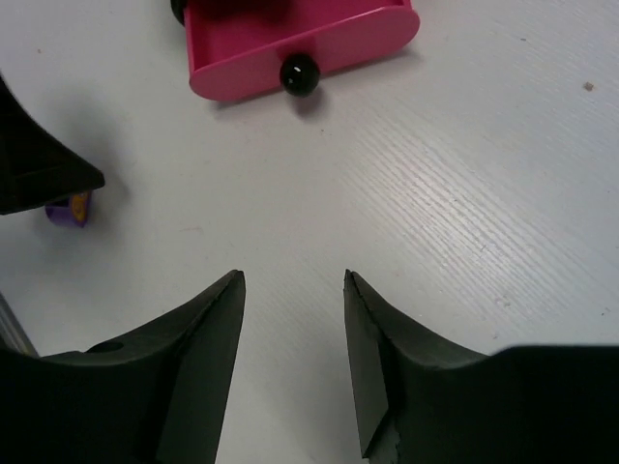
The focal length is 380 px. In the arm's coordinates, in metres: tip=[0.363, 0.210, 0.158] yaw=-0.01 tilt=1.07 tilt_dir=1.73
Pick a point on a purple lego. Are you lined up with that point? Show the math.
Purple lego: pixel (70, 212)
Going straight down, the gripper lands at: (357, 289)
Offset right in the picture: about -0.268 m
Offset up in the picture: about 0.072 m
Picture right, in the arm's axes = (cos(yaw), sin(yaw)) = (cos(-0.01), sin(-0.01)) = (1.000, -0.010)
Picture up, in the arm's axes = (-sin(yaw), cos(yaw)) = (0.010, 1.000)
Move = offset right * picture right + offset up * picture up = -0.268 * (1.000, -0.010) + 0.072 * (0.010, 1.000) = (-0.267, 0.075) m
Goal = tip + move = (0.363, 0.210) + (-0.267, 0.075) = (0.096, 0.285) m
Distance to move = sqrt((-0.267)^2 + 0.075^2) = 0.277 m
Lined up (within 0.02 m)? 0.277 >= 0.02, so no
